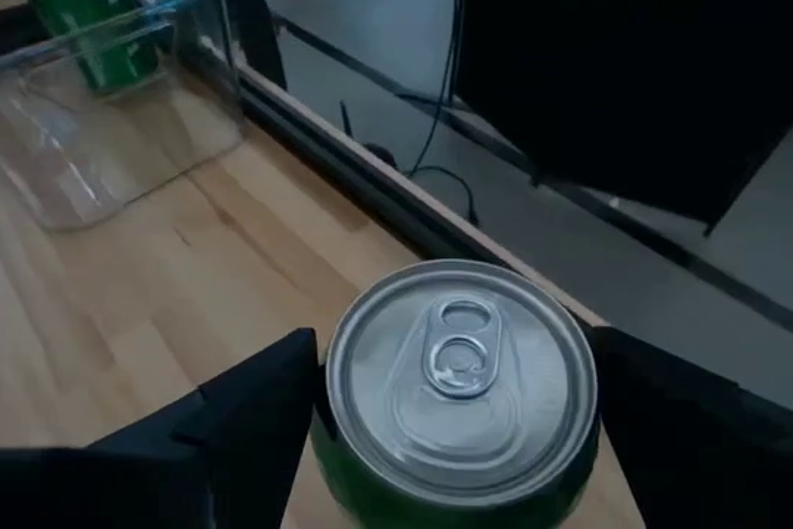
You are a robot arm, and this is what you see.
The distance between the camera and the green can @ column 460, row 390 comes out to 8.9 cm.
